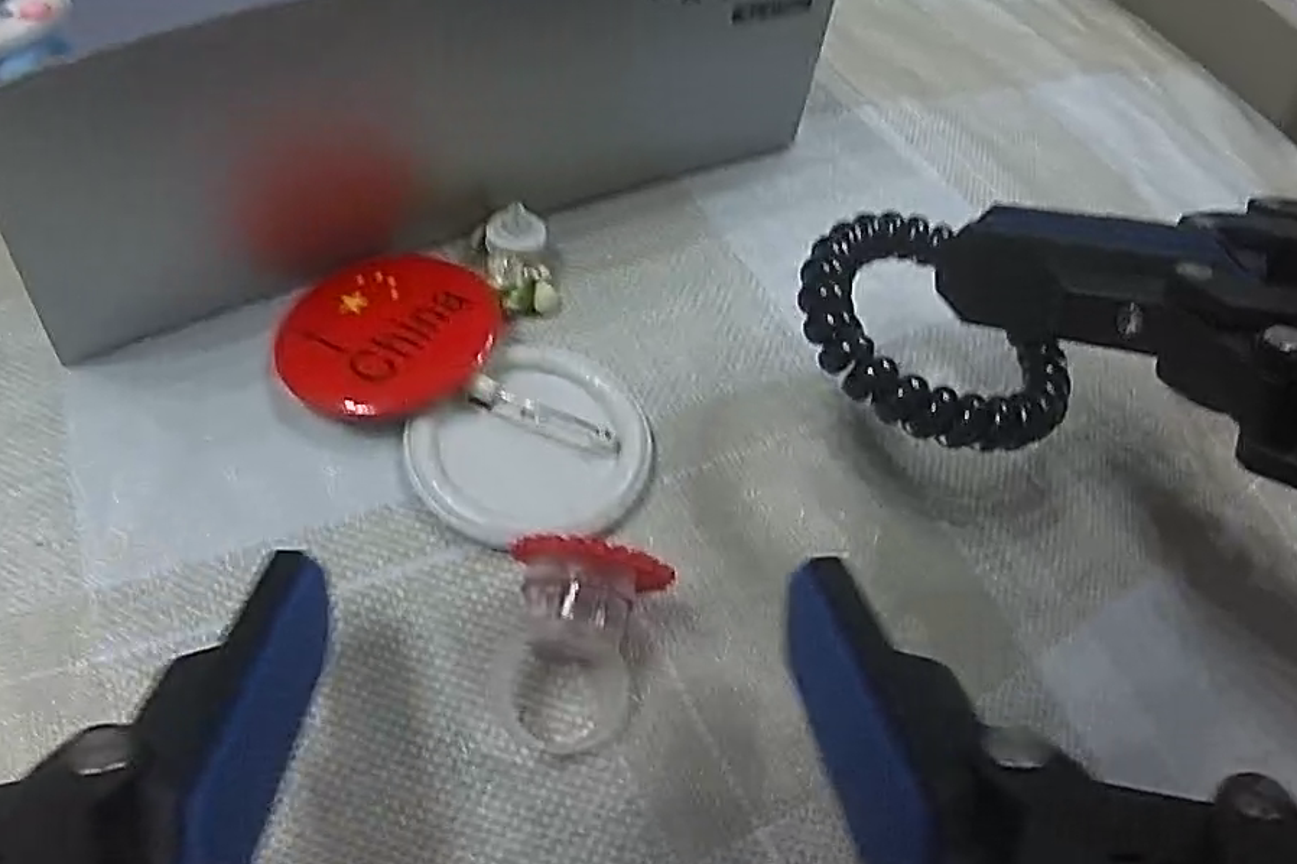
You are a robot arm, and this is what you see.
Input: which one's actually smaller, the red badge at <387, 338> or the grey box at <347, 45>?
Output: the red badge
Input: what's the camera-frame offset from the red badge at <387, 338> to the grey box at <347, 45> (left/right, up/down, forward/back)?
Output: left 0.5cm / up 4.8cm / back 1.8cm
